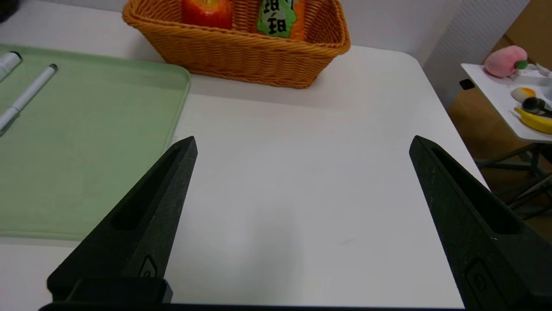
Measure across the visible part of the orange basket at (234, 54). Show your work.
Physical size ~ 26.4 cm
Opposite edges: (151, 44), (350, 44)
Size in the image = 350 - 151 = 199 px
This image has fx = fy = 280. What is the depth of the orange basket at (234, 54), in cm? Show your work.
Distance = focal length * physical size / size in the image = 280 * 26.4 / 199 = 37.1 cm
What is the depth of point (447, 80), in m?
1.510
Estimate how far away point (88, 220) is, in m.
0.252
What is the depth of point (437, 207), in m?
0.106
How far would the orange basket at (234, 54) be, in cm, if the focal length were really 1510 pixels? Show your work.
Distance = focal length * physical size / size in the image = 1510 * 26.4 / 199 = 200.3 cm
